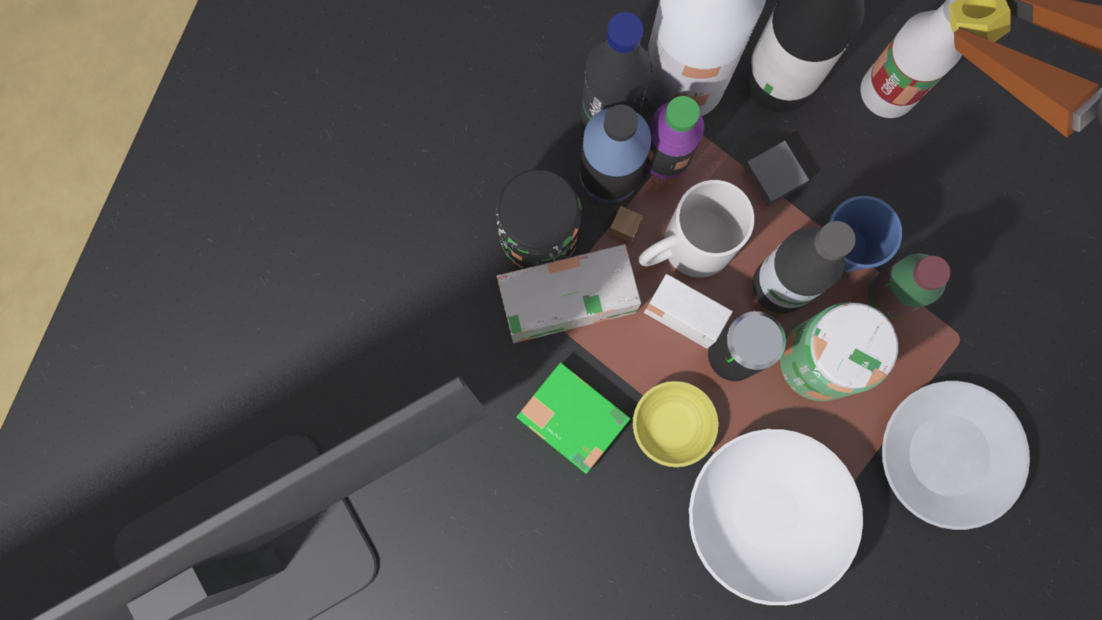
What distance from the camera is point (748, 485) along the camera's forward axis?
3.873 feet

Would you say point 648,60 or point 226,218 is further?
point 226,218

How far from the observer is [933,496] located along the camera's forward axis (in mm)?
1179

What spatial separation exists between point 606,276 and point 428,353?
0.659ft

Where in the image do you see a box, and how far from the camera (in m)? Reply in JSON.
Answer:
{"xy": [569, 293], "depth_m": 1.142}

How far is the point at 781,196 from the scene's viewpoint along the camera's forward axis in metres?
1.21

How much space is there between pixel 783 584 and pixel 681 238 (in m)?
0.35

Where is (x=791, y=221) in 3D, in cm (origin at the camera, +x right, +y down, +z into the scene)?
(24.7, -9.1, 122.3)

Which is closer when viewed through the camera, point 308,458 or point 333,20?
point 308,458

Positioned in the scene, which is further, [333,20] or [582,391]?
[333,20]

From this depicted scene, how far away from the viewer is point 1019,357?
1.21 m

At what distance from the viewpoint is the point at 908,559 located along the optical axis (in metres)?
1.18

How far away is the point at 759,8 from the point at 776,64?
0.13 metres

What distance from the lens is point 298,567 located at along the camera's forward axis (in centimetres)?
116.1

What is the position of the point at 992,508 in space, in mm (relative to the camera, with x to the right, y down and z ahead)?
(432, 195, 1167)

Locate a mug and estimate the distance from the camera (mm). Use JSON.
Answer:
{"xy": [705, 226], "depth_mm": 1217}

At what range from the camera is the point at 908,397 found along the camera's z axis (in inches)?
46.36

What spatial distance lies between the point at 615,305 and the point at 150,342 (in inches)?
18.56

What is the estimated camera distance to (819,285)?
106.2cm
